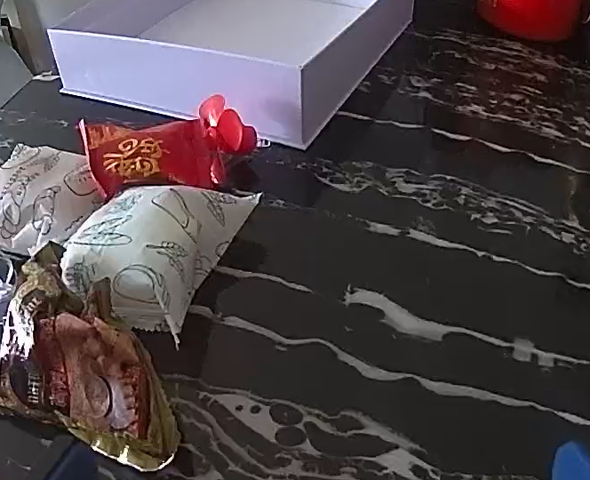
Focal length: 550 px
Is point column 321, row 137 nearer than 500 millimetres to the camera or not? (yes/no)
Yes.
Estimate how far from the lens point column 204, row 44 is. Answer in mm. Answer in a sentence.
The z-distance from the camera to point column 204, row 44 is 450 millimetres.
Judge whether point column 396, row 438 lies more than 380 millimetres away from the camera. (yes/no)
No.
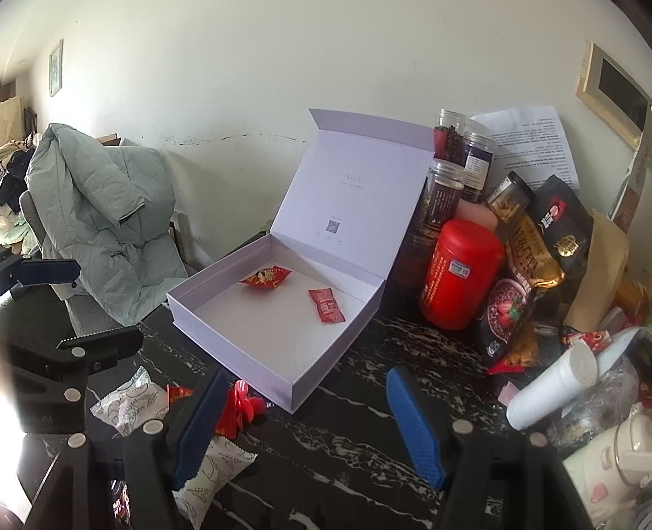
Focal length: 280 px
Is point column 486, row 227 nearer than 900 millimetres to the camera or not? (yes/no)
Yes.
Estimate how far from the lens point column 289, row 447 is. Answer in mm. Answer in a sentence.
The z-distance from the camera to point column 289, row 447 is 247 millimetres.
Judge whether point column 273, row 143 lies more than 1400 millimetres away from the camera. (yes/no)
No.
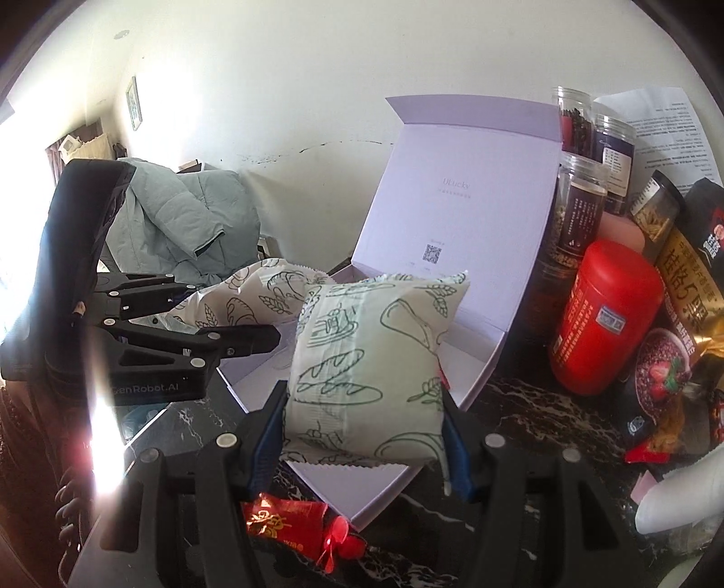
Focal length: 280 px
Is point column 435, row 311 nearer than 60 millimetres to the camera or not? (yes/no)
No.
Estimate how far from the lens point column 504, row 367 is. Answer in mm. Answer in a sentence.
The z-distance from the camera to point column 504, row 367 is 288 millimetres.
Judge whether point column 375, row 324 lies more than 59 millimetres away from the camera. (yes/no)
Yes.
